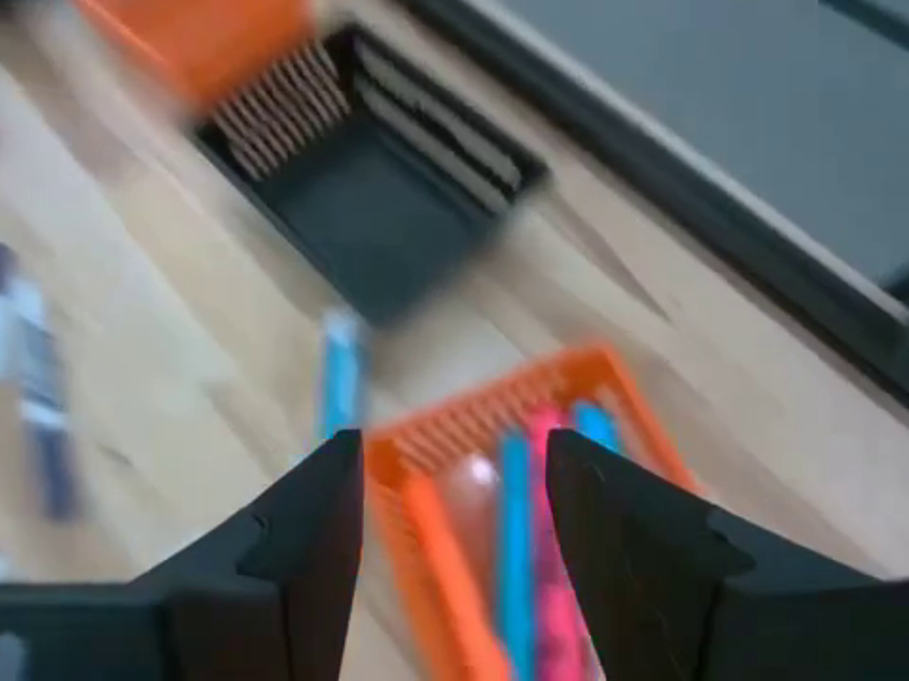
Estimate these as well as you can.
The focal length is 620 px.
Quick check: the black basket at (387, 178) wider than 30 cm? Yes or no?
No.

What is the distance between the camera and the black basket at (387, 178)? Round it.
35 cm.

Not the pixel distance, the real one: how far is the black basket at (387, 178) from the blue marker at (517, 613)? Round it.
24 cm.

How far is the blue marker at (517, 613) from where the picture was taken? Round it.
24 cm.

